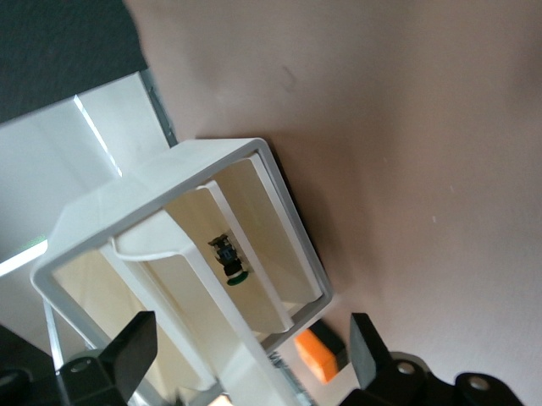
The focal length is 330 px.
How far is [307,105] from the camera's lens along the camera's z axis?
31.2 cm

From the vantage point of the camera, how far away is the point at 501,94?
168 millimetres

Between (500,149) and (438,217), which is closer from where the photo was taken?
(500,149)

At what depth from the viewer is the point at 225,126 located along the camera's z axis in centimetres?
51.9

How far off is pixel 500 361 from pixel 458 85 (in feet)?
0.774

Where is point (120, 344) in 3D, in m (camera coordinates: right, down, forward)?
(-0.057, 0.052, 0.122)

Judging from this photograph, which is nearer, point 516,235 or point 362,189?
point 516,235

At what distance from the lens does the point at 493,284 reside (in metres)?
0.238

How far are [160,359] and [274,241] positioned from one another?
0.244 meters

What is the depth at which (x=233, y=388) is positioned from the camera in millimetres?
433

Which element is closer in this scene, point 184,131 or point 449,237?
point 449,237

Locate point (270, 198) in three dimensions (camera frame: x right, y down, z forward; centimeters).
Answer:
(-0.4, -1.1, 43.8)

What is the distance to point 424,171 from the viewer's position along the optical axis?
0.773ft

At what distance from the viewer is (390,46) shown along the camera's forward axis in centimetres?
20.6

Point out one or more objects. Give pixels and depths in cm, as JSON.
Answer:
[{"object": "drawer", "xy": [284, 203], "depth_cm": 43.9}]

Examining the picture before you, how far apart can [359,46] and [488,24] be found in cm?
8.5

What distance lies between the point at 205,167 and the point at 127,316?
0.299 meters

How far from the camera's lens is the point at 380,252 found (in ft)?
1.119
